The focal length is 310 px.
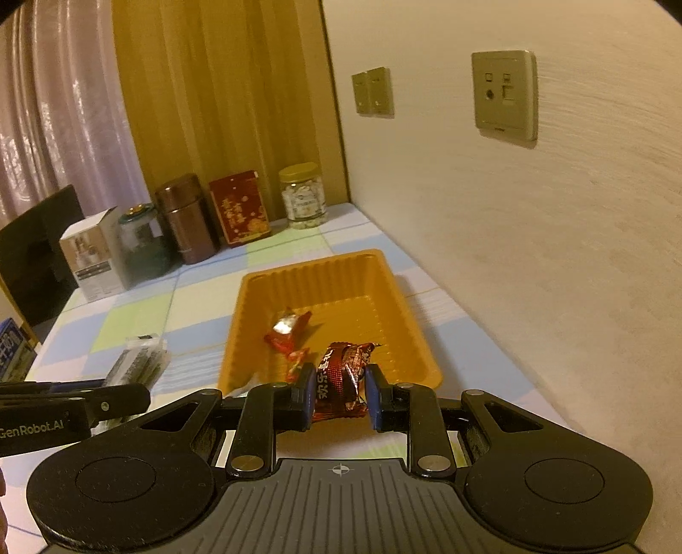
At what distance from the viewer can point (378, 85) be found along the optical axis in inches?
17.64

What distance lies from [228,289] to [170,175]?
1.154ft

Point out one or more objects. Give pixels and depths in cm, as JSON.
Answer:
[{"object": "red candy", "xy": [341, 377], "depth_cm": 13.7}]

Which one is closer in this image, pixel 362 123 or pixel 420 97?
pixel 420 97

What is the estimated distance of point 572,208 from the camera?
203 mm

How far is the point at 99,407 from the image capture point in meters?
0.119

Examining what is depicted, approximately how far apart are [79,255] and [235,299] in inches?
16.83

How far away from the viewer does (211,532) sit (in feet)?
0.124

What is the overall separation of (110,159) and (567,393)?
1.834 metres

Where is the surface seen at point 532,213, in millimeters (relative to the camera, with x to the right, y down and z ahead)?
(181, -77, 252)

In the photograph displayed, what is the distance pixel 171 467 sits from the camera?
0.051 metres

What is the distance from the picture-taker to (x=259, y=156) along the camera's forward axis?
2.297 ft

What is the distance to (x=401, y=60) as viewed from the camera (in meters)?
0.361

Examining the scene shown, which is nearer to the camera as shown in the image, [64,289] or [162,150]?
[162,150]

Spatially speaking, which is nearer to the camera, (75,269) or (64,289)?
(75,269)

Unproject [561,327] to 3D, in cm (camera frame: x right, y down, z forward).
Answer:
(21.2, 3.0, 25.0)

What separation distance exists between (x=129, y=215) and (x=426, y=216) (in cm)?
62.5

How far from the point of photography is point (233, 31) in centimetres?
51.2
